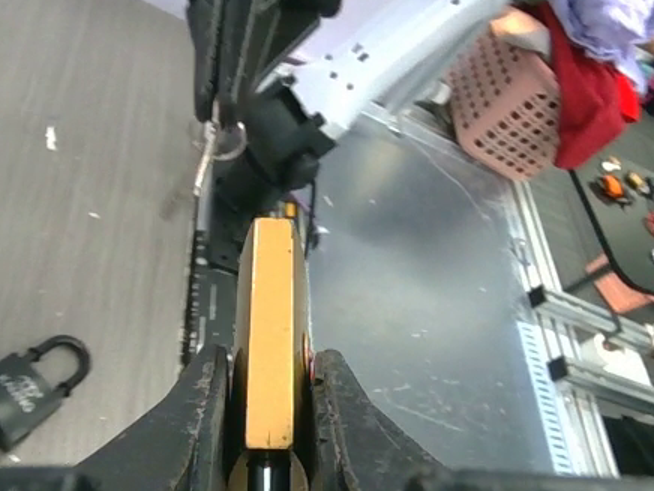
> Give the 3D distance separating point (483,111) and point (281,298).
93.2 centimetres
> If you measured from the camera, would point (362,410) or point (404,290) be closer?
point (362,410)
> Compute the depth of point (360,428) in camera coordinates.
9.4 centimetres
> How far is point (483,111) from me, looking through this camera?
100.3 centimetres
